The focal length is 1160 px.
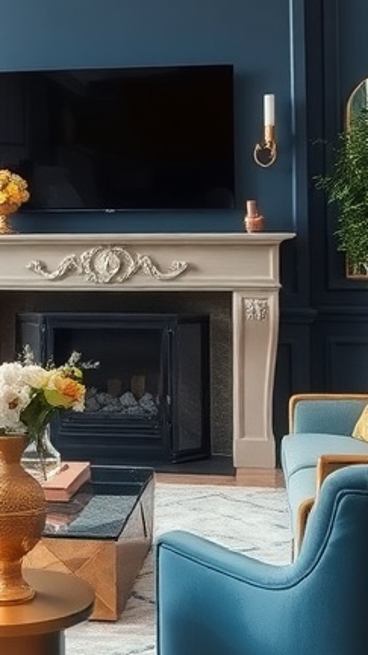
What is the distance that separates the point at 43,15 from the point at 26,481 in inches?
165

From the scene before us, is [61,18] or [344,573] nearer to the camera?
[344,573]

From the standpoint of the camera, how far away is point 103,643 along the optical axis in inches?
139

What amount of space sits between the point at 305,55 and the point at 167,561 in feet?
12.9

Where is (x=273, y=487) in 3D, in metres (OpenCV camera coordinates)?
(0.41, 0.73, 5.56)

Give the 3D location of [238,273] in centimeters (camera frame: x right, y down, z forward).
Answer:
(27, -27, 582)

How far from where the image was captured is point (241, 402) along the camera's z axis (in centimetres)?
591

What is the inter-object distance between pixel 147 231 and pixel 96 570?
110 inches

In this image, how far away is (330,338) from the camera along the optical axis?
6204mm

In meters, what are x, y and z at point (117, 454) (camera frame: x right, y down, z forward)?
(-0.34, 0.63, 6.02)

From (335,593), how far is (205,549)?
15.5 inches

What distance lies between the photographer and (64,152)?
239 inches

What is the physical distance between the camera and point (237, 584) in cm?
240

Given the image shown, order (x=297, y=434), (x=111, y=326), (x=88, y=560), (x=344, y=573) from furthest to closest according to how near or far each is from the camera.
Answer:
1. (x=111, y=326)
2. (x=297, y=434)
3. (x=88, y=560)
4. (x=344, y=573)

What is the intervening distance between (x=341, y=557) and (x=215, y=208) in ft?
13.1

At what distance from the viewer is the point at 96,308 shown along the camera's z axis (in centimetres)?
608

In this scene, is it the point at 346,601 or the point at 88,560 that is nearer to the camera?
the point at 346,601

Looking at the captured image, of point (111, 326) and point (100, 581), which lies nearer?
point (100, 581)

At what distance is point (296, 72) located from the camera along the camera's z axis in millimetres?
5952

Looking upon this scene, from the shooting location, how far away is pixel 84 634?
11.8 feet

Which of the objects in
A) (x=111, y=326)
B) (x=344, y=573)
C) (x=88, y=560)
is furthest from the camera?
(x=111, y=326)

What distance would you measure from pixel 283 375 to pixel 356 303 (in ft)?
1.74

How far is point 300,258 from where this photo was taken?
6053 mm
